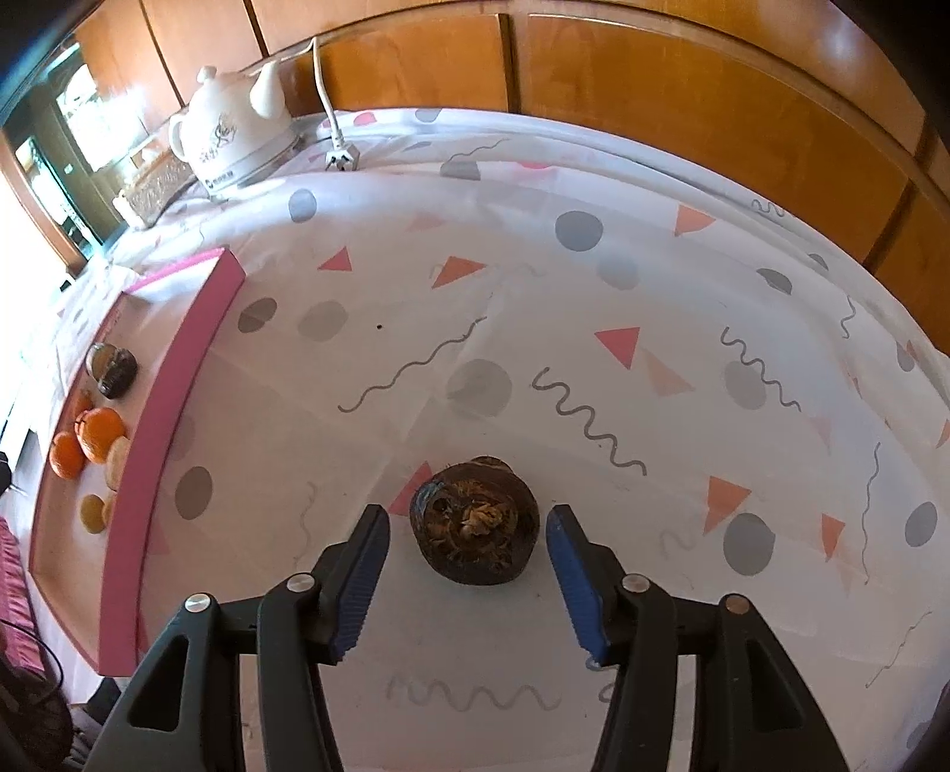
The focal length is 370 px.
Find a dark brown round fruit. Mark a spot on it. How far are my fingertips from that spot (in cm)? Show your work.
Where the fingertips would meet: at (470, 514), depth ≈ 12.9 cm
Dark brown round fruit: at (473, 515), depth ≈ 12.3 cm
Forward = object depth - fingertip depth = 12.3 - 12.9 = -0.6 cm
Right of the fingertips ≈ 0.1 cm
Down from the fingertips ≈ -0.1 cm
Straight-line distance = √(forward² + right² + down²) = √((-0.6)² + 0.1² + (-0.1)²) = 0.6 cm
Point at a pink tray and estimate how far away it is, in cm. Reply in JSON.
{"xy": [166, 317], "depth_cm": 23.0}
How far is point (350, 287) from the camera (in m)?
0.21
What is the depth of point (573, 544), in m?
0.09
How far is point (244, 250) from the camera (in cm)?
25.4
